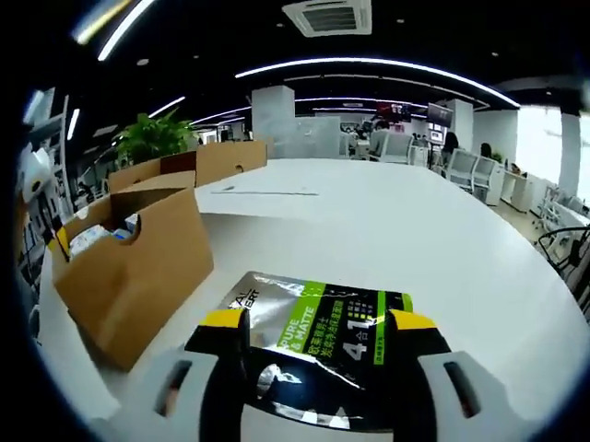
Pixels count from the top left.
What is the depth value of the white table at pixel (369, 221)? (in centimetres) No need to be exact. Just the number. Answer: 29
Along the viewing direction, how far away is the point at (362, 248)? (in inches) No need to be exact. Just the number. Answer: 9
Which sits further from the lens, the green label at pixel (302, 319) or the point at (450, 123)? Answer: point at (450, 123)
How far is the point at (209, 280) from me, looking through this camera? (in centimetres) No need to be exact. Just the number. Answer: 17
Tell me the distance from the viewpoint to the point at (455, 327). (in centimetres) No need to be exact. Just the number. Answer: 11
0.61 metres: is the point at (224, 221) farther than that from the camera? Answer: No.
